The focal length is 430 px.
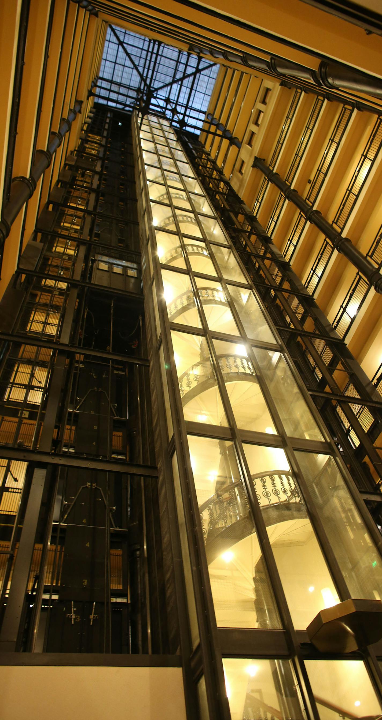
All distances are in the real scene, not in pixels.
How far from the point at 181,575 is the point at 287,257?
660 inches

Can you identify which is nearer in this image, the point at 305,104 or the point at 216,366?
the point at 216,366

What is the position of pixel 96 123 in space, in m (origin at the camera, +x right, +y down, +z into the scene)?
(-6.55, -16.46, 29.73)

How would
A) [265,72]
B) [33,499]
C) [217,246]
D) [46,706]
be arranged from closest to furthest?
[46,706] < [33,499] < [217,246] < [265,72]

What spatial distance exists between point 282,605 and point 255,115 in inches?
1029

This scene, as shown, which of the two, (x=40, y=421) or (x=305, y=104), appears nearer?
(x=40, y=421)

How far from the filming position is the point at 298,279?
1805 cm

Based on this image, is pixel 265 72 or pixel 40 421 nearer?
pixel 40 421

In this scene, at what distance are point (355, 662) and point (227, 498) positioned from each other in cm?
239

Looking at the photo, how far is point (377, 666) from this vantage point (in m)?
4.85

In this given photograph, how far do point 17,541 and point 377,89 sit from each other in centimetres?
1230

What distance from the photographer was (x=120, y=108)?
32500mm

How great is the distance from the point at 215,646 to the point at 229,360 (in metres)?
5.36

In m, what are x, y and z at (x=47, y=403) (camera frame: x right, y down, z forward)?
(-2.97, 0.91, 8.86)

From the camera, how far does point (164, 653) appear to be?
726 centimetres

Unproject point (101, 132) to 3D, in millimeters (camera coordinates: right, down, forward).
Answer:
(-5882, -14974, 28156)

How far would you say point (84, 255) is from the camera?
14.6 m

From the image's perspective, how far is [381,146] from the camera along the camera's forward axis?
14.4 meters

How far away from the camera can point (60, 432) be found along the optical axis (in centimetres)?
846

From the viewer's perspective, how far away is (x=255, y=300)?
12.1 meters

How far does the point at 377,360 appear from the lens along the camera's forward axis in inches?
544

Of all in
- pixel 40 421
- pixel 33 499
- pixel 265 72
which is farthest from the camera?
pixel 265 72

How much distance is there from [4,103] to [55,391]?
19.0ft
